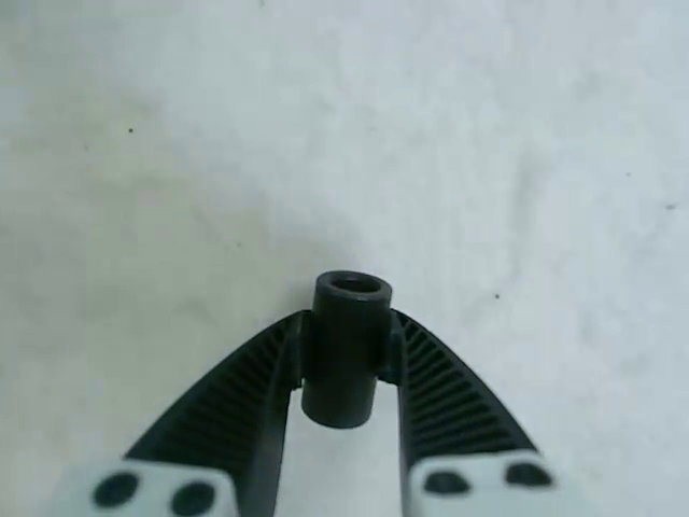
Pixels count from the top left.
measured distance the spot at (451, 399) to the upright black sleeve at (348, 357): 3.1 centimetres
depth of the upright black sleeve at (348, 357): 11.8 centimetres
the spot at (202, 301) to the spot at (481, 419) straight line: 8.4 centimetres
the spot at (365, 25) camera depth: 12.1 centimetres
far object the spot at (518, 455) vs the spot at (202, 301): the spot at (202, 301)
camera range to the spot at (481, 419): 9.0 centimetres
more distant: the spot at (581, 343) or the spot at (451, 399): the spot at (581, 343)
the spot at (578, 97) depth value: 12.6 centimetres
